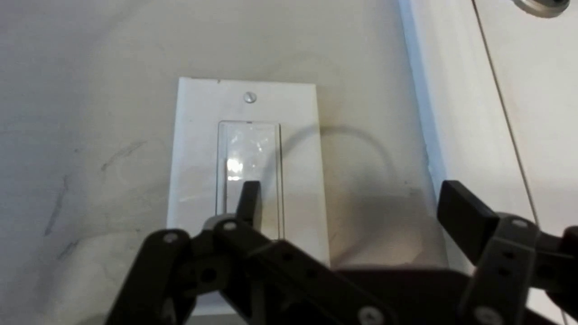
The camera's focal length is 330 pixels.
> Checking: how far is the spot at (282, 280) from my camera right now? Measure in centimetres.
8.4
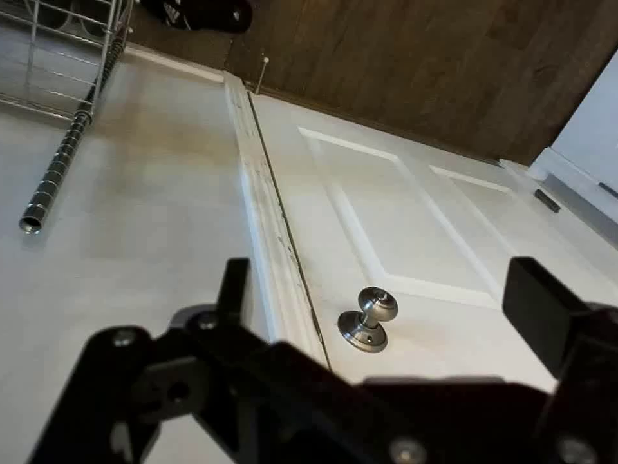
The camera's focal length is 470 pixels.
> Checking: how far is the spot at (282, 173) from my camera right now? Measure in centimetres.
91.0
